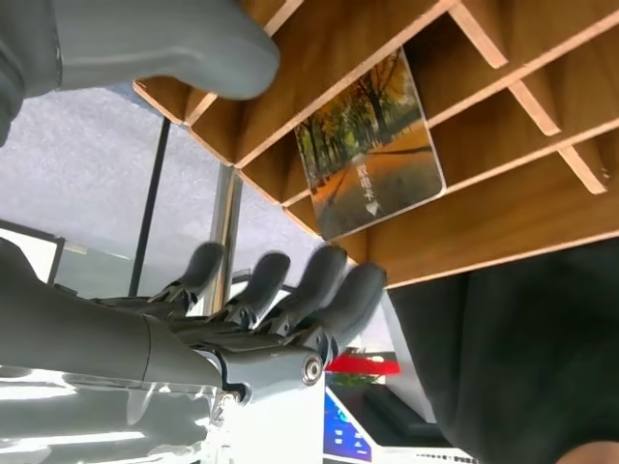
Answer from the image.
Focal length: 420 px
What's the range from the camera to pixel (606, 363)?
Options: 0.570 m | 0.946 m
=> 0.570 m
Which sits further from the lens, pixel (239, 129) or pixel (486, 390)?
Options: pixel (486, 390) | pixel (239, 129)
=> pixel (486, 390)
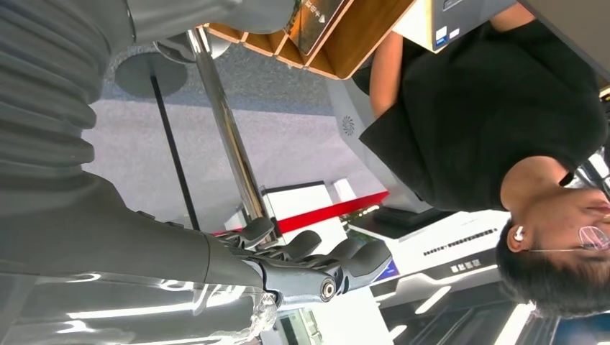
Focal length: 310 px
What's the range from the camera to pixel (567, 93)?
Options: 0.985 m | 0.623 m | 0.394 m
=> 0.623 m
